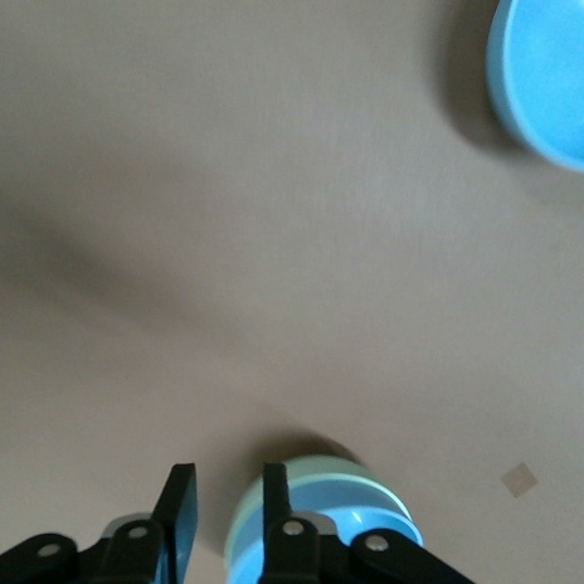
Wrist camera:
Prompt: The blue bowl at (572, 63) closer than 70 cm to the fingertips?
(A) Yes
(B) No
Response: (A)

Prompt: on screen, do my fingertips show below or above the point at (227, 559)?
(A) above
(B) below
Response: (A)

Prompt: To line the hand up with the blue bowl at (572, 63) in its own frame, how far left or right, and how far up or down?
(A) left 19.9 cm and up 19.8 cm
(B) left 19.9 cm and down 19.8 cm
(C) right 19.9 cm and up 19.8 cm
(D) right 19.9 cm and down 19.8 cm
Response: (C)

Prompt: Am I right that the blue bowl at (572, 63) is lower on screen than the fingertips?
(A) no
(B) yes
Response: (A)

